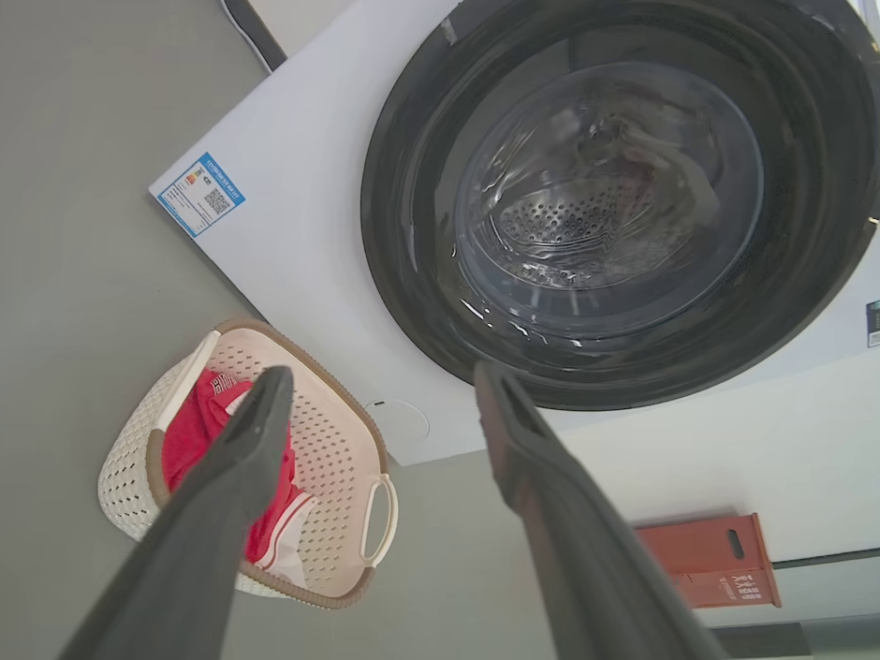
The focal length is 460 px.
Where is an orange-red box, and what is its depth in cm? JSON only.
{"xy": [704, 558], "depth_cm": 142.9}
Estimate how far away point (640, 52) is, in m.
0.38
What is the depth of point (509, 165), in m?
0.49
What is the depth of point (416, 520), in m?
0.81
